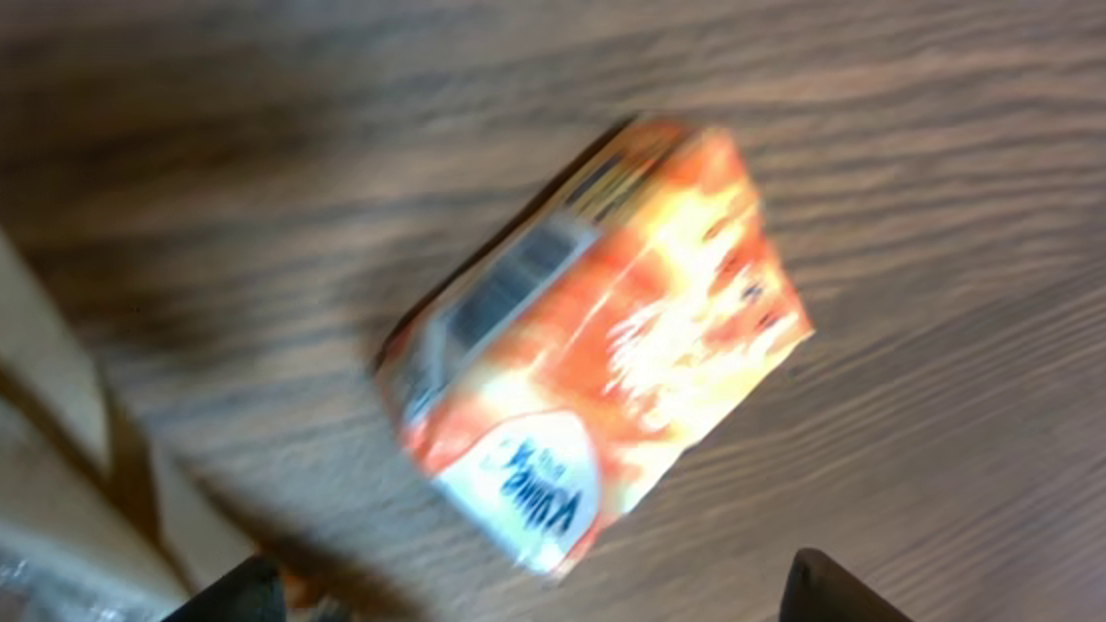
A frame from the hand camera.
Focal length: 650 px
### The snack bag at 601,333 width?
7.5 cm.

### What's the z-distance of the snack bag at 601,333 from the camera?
11.1 cm.

